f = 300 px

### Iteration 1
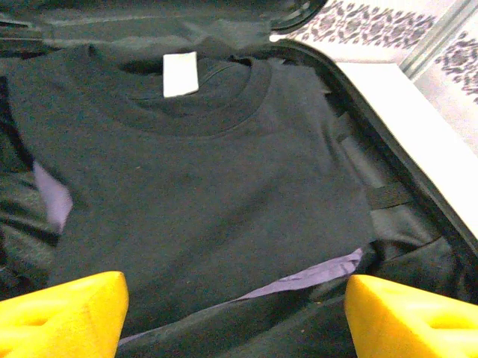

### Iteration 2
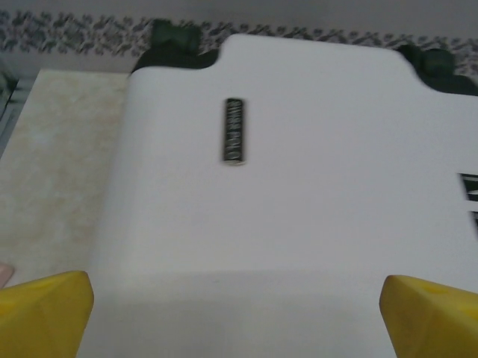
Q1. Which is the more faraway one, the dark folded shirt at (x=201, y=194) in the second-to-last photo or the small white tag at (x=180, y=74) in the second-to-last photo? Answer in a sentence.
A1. The small white tag sits farther back.

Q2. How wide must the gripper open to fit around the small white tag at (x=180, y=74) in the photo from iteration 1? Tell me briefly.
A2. Best guess: 3 cm.

